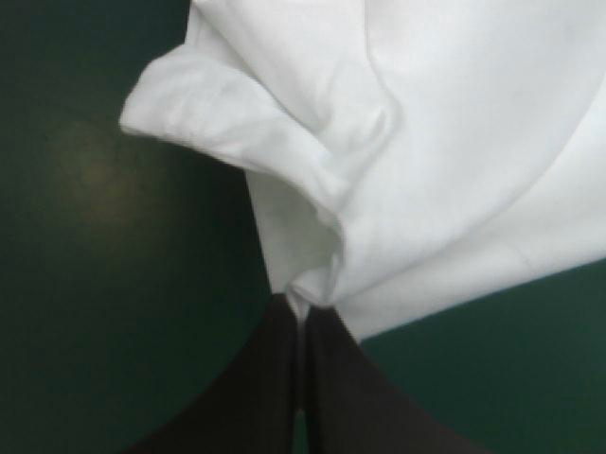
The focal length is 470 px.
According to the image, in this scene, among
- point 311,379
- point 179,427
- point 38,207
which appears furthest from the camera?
point 38,207

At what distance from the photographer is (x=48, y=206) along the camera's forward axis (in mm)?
191

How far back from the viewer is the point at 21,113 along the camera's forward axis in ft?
0.60

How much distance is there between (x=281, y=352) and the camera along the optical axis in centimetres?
8.7

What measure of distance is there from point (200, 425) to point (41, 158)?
0.16 meters

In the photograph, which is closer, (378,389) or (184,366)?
(378,389)

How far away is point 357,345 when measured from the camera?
0.297 feet

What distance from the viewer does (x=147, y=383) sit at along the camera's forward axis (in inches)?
8.33

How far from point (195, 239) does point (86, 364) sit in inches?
3.02

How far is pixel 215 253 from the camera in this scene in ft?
0.65

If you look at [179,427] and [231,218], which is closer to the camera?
[179,427]

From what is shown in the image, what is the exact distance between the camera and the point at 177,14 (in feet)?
0.57

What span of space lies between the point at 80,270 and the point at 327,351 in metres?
0.15

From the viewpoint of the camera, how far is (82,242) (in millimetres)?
194

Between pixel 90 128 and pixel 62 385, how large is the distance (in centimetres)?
11.7

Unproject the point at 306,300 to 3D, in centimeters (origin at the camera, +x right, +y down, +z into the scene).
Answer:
(0.2, 2.3, 11.1)

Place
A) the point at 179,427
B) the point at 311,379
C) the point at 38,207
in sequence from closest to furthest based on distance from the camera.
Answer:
the point at 179,427, the point at 311,379, the point at 38,207

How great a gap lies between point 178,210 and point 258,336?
11.0 centimetres

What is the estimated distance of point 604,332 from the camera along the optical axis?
8.32 inches

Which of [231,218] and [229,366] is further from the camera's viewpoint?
[231,218]

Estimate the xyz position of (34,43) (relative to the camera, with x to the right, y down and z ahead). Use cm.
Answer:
(-9.9, -6.0, 17.7)

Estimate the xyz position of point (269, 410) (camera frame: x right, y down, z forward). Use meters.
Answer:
(-0.004, 0.030, 0.068)

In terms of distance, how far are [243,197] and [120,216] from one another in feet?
0.17
